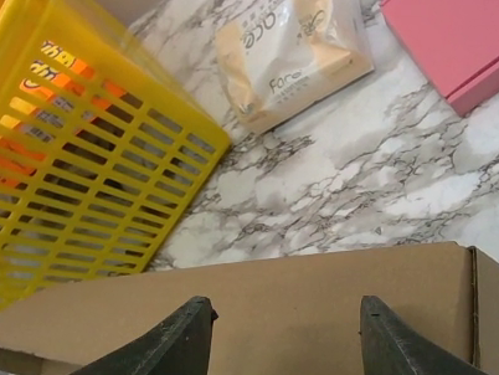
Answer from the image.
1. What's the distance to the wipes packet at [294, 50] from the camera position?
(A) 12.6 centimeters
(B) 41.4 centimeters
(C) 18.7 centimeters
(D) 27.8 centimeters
B
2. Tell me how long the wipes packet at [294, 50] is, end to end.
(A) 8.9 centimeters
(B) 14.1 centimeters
B
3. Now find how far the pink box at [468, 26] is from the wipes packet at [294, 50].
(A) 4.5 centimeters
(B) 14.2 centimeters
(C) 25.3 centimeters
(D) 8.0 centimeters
B
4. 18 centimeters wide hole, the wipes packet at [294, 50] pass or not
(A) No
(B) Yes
B
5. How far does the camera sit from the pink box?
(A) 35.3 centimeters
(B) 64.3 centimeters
A
